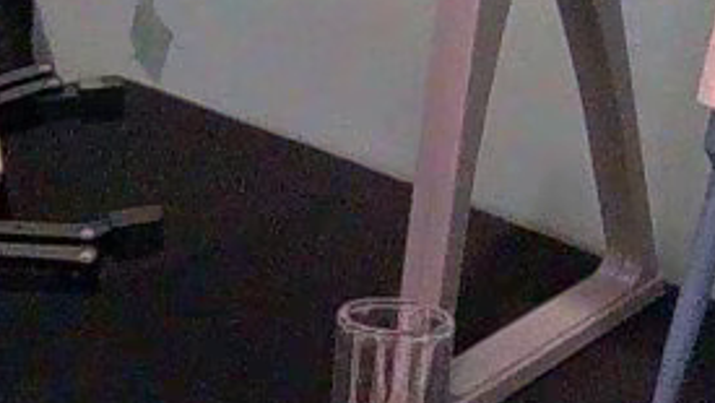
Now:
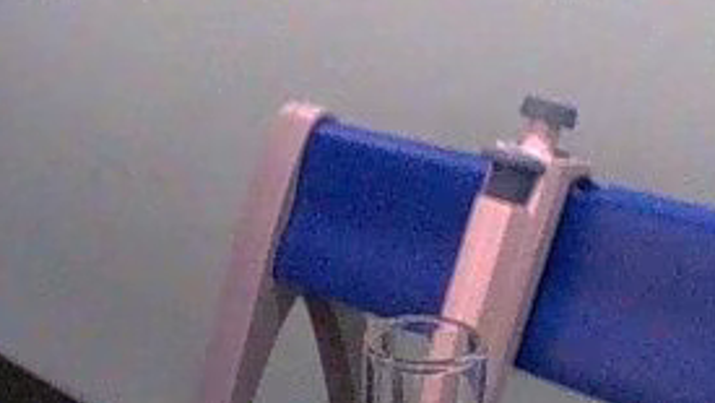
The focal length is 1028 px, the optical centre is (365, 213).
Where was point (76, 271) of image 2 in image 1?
[267, 1]
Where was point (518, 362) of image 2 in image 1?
out of view
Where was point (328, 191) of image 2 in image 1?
out of view
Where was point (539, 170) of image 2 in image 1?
out of view
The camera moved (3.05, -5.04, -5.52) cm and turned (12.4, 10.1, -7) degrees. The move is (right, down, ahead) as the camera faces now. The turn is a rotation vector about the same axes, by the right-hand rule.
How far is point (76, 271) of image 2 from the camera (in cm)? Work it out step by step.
In image 1: (267, 1)
Lens distortion: small
Corrected for the turn = (267, 1) rotated by (-12.4, -10.1, 7) degrees = (97, 202)
Shift in y = 202 - 271 = -69 px
Pixels from centre = 202 - 213 = -11 px
Depth = (focal length · move down - pixels from centre · move ahead) / shift = (1028 · (-5.04) - (-11) · (-5.52)) / (-69) = (-5181.12 - 60.72) / (-69) = -5241.84 / (-69) = 76.0 cm
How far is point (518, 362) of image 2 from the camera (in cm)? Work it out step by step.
In image 1: out of view, so can't triangulate
Depth by eye ≈ 34.7 cm
